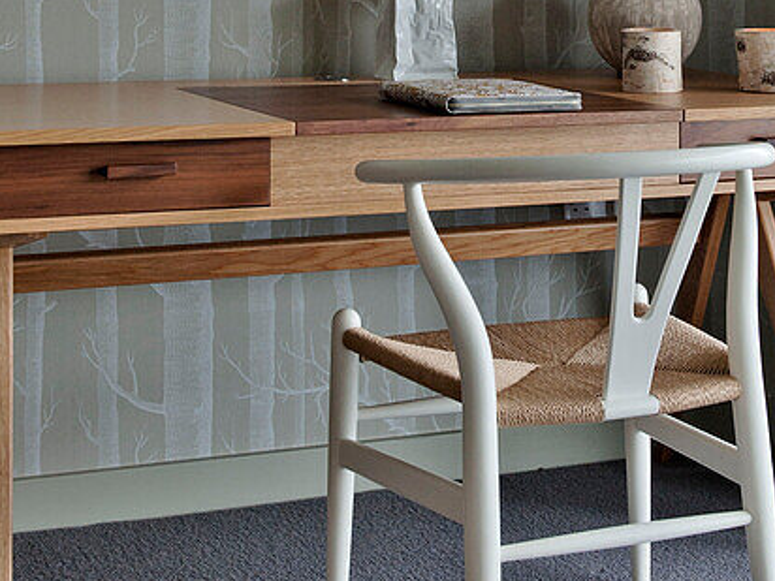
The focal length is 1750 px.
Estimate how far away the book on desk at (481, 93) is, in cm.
266.2
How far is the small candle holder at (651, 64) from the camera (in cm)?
292.2
